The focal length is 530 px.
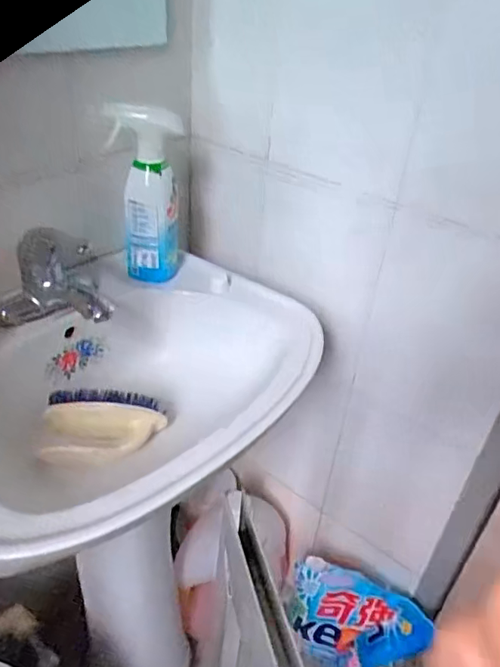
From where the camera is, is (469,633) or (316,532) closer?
(469,633)

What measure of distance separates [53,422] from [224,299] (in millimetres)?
273

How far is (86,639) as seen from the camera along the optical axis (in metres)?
0.985

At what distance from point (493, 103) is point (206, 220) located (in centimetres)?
45.6

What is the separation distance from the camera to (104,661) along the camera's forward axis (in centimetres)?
98.7

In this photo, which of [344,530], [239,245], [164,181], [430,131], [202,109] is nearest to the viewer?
[430,131]

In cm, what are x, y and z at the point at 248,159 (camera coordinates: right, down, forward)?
(-0.2, -24.9, 76.5)

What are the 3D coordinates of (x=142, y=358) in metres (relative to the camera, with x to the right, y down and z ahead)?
(-0.150, 0.035, 0.741)

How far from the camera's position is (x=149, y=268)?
2.473ft

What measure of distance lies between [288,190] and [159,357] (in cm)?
29.5

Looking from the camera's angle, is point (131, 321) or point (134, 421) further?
point (131, 321)

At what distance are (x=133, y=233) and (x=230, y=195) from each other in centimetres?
18.5

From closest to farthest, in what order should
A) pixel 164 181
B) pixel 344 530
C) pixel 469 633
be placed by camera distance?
pixel 469 633 → pixel 164 181 → pixel 344 530

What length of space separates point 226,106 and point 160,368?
376 millimetres

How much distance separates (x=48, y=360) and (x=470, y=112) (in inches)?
23.01

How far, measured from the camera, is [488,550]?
1.256m

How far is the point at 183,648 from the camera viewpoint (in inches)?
41.55

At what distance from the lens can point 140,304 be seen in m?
0.731

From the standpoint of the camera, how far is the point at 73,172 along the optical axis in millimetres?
706

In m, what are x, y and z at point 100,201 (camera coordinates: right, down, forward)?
(-0.206, -0.182, 0.737)

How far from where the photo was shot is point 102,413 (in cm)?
63.9

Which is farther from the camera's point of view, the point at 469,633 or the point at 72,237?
the point at 72,237

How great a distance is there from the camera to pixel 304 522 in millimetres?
988
